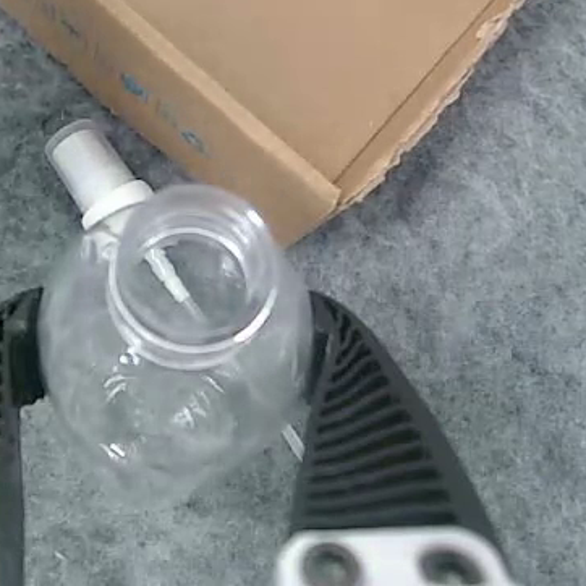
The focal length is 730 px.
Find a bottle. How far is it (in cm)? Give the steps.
Position in the image: (175, 309)
Edge pixels: (41, 312), (309, 327)
Size in the image = √((309 − 41)² + (327 − 312)²) = 268 px
True size ≈ 4.4 cm
Depth = focal length × true size ÷ size in the image = 730 × 4.4 ÷ 268 = 12.0 cm
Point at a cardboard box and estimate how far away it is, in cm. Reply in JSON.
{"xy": [282, 20], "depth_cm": 24.2}
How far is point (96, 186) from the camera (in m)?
0.205
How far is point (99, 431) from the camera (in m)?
0.115
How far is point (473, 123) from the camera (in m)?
0.243
